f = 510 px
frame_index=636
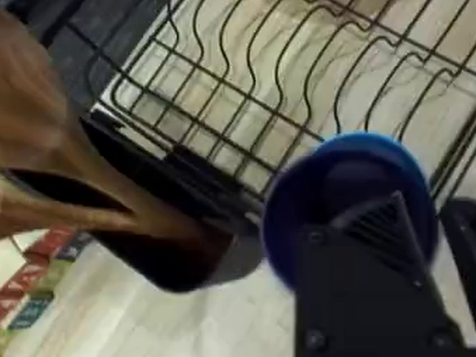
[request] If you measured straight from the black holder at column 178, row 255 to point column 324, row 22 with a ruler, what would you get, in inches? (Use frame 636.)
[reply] 9.6 inches.
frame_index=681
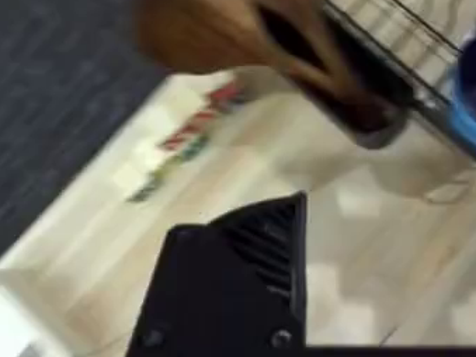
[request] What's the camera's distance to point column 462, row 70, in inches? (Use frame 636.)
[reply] 15.7 inches.
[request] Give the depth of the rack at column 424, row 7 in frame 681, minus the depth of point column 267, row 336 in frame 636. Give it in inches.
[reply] 3.3 inches.
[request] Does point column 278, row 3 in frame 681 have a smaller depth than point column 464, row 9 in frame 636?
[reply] Yes.
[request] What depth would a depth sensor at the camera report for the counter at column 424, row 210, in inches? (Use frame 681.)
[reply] 17.6 inches.
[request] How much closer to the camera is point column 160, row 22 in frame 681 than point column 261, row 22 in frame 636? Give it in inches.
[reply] 5.6 inches.
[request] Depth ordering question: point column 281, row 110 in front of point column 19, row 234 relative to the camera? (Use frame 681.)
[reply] Yes.
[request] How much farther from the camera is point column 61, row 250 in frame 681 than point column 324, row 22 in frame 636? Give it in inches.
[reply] 3.3 inches.
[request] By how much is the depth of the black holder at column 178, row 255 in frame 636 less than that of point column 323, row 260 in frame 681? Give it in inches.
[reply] 5.4 inches.
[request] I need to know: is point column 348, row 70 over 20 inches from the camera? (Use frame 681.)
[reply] No.
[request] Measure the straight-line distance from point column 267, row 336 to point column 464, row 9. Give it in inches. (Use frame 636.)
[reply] 12.3 inches.
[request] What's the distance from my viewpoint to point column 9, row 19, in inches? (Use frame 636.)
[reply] 9.5 inches.
